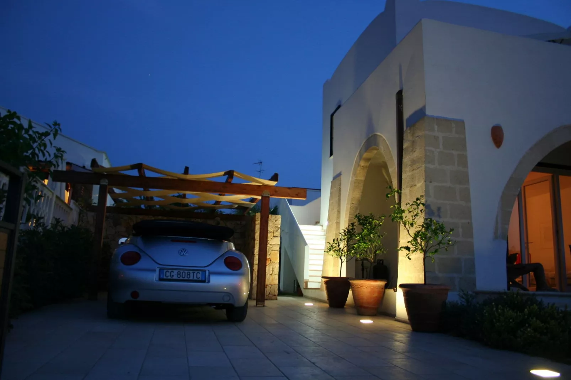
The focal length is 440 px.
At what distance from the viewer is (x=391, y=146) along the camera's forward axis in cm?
780

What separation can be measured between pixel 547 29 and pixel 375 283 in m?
10.2

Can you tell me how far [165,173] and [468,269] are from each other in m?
5.42

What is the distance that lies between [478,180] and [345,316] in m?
2.93

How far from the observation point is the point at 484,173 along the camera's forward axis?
6.71 m

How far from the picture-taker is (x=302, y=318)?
658cm

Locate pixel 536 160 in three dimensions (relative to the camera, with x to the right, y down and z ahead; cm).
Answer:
(400, -47, 707)

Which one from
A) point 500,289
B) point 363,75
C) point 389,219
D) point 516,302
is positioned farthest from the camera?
point 363,75

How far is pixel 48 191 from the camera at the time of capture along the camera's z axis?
7535 millimetres

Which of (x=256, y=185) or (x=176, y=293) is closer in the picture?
(x=176, y=293)

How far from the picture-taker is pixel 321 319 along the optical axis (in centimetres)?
652

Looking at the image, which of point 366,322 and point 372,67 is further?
point 372,67

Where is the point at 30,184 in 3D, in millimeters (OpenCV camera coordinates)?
(-2462, -57, 4289)

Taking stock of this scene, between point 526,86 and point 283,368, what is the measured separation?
6410 mm

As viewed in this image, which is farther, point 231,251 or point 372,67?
point 372,67

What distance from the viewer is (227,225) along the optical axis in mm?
12414

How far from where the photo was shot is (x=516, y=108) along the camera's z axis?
7.08 metres

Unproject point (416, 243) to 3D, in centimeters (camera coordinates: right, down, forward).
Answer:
(180, 73, 609)

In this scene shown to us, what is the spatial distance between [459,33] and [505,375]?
5.59 m

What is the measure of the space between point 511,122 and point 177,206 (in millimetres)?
8819

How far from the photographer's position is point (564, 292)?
6.08 metres

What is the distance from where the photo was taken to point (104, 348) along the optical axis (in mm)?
3598

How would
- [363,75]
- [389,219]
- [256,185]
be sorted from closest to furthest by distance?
[256,185] < [389,219] < [363,75]
